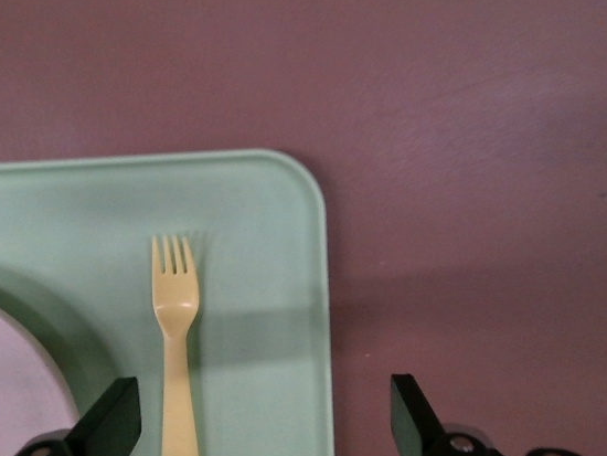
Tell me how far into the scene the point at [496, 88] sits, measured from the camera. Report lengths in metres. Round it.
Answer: About 0.22 m.
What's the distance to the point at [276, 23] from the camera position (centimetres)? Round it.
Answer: About 22 cm.
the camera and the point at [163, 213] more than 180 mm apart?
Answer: Yes.
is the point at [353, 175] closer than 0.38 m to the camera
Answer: Yes.
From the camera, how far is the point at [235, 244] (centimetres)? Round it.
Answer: About 23 cm.
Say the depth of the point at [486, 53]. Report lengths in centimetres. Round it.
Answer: About 22 cm.
